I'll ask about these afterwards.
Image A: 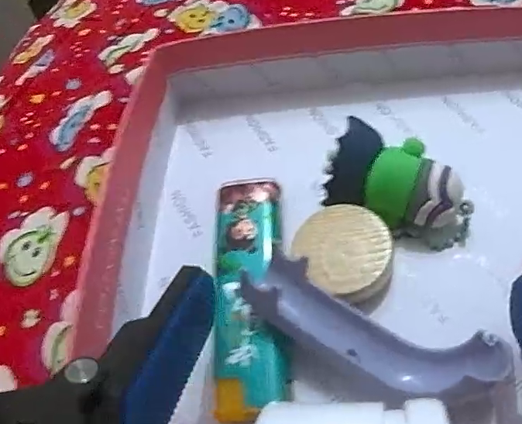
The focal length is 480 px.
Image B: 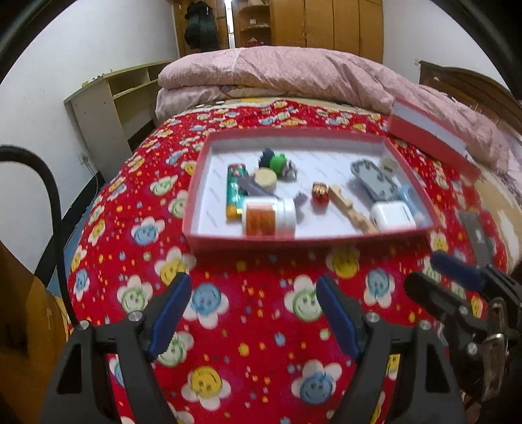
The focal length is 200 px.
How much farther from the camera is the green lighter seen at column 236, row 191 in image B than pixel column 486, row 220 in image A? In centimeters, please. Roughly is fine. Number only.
7

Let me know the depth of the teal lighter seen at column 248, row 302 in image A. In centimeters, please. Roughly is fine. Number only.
13

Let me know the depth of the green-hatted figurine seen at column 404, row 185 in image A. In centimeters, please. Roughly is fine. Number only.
14

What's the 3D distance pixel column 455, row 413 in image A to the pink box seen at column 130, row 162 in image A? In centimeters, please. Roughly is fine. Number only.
13

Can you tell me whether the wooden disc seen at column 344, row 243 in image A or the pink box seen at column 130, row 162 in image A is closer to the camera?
wooden disc

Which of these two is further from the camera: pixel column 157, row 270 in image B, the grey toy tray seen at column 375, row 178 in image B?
grey toy tray seen at column 375, row 178 in image B

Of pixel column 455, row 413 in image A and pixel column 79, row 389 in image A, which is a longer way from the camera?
pixel column 455, row 413 in image A

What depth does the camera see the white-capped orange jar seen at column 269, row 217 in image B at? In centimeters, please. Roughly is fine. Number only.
16

